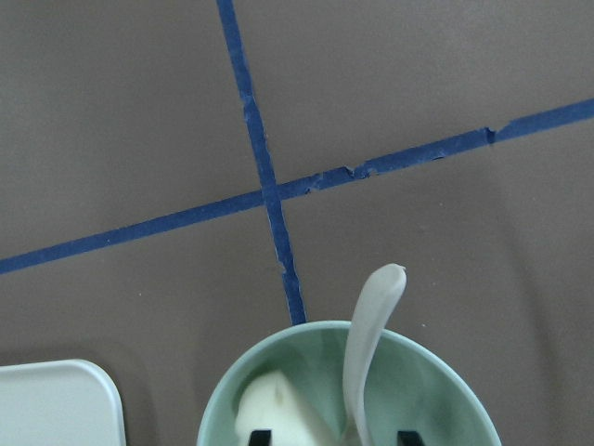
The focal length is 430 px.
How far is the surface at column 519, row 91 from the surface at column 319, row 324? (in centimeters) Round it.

16 centimetres

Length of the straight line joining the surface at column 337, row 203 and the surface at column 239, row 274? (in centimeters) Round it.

7 centimetres

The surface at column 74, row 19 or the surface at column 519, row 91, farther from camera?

The surface at column 74, row 19

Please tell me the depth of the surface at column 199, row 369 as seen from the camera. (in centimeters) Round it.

26 centimetres

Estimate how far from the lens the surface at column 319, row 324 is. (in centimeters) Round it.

21 centimetres

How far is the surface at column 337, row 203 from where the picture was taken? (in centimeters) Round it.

25 centimetres

